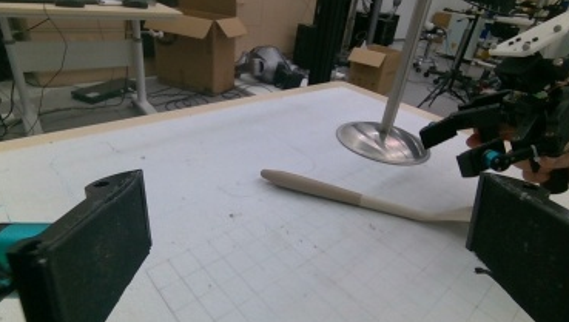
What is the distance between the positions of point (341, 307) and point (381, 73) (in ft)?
8.65

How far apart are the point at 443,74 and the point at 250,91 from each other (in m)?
2.10

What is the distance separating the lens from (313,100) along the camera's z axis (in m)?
0.68

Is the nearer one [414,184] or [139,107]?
[414,184]

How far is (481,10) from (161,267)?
3641mm

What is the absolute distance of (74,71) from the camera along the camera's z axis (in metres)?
2.18

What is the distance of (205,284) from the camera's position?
0.860ft

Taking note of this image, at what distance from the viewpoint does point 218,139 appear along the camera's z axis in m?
0.48

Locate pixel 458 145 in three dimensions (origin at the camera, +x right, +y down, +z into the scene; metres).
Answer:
(0.295, -0.026, 0.576)

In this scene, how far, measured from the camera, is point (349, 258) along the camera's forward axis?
1.010 feet

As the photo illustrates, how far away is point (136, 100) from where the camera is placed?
6.618ft

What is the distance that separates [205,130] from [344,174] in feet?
0.71

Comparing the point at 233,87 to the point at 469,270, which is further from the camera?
the point at 233,87

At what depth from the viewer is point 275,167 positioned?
434 mm

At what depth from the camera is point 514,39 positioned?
0.33 meters

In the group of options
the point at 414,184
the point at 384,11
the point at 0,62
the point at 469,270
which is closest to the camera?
the point at 469,270

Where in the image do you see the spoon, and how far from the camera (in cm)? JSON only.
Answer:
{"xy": [333, 191], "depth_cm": 37.9}

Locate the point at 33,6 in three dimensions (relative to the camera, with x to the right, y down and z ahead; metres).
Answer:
(-0.943, -0.578, 1.227)
